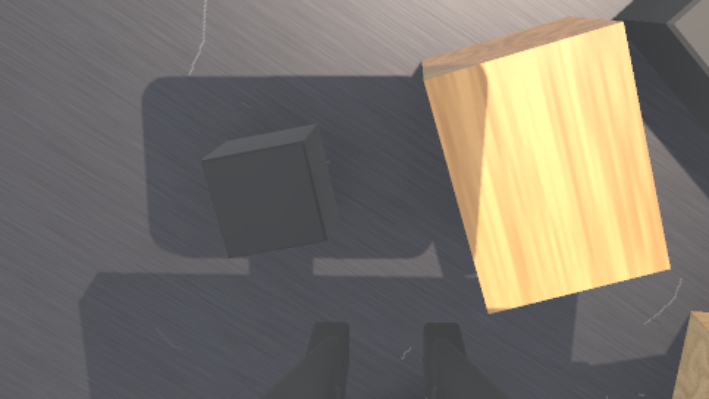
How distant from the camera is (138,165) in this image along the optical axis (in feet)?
0.555

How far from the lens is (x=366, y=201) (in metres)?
0.167

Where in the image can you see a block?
(548, 160)

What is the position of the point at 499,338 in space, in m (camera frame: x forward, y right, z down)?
(0.174, 0.037, 0.035)

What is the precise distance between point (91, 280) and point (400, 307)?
7.8 cm

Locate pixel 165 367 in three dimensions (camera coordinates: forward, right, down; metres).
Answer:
(0.184, -0.049, 0.044)

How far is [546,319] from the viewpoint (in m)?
0.171

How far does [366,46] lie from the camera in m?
0.157

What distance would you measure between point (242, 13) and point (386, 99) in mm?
37

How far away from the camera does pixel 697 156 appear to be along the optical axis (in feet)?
0.516

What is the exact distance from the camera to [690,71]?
0.127 metres

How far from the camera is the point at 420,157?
0.163 m

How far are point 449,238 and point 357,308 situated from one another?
0.097ft

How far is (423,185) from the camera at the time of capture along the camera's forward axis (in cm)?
16.5
